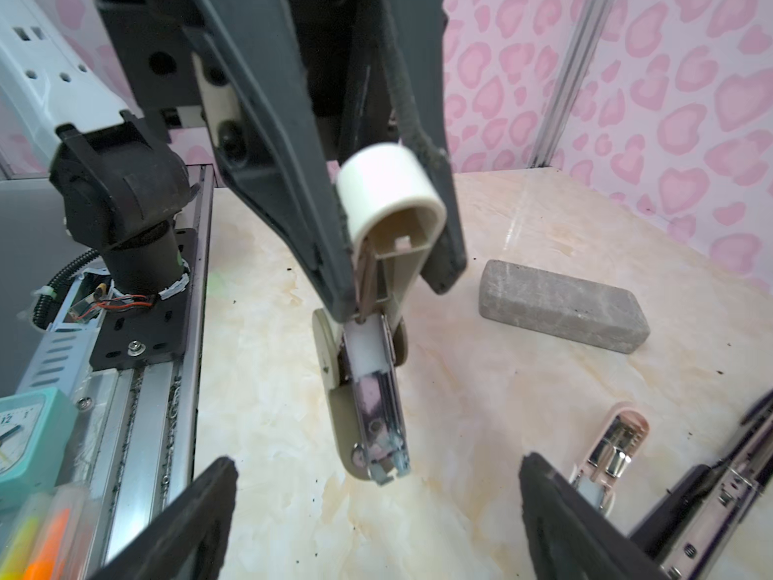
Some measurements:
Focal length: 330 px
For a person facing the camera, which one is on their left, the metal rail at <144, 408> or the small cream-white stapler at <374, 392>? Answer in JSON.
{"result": "the small cream-white stapler"}
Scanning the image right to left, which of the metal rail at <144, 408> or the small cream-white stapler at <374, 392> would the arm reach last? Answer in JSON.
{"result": "the metal rail"}
